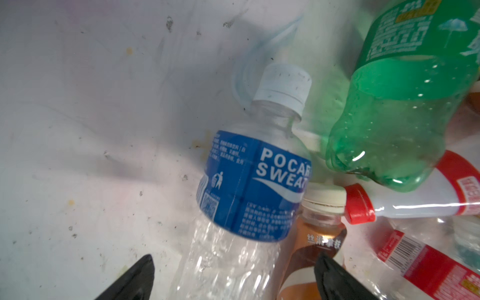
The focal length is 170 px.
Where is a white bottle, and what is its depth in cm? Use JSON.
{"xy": [254, 181], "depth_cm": 8.2}
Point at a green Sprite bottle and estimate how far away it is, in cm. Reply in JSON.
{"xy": [415, 74], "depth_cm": 9.1}
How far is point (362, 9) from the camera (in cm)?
13.4
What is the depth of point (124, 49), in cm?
12.0
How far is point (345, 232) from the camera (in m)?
0.127
